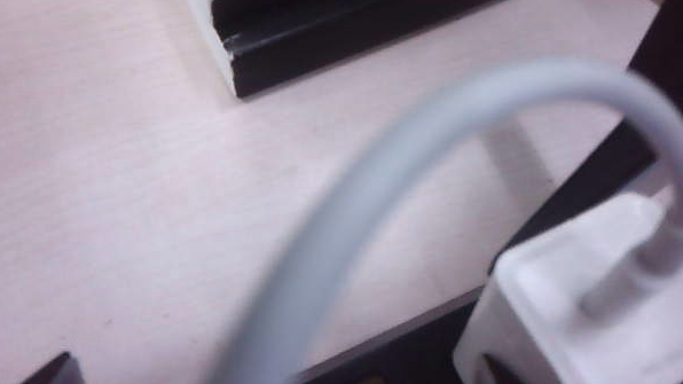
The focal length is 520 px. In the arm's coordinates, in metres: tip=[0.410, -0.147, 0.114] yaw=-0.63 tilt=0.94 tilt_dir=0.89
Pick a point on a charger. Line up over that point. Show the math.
Charger: pixel (579, 332)
Going straight down, the gripper lands at: (276, 373)
Offset right in the picture ≈ 0.048 m
Offset up in the picture ≈ 0.004 m
Picture right, in the arm's axes = (cos(yaw), sin(yaw)) = (cos(-0.63), sin(-0.63)) = (0.808, -0.589)
Picture up, in the arm's axes = (-sin(yaw), cos(yaw)) = (0.589, 0.808)
Move = offset right * picture right + offset up * picture up = 0.048 * (0.808, -0.589) + 0.004 * (0.589, 0.808) = (0.041, -0.025) m
Goal = tip + move = (0.410, -0.147) + (0.041, -0.025) = (0.451, -0.172) m
Distance to move = sqrt(0.041^2 + (-0.025)^2) = 0.048 m
Lined up before moving (within 0.02 m)? 0.048 >= 0.02, so no
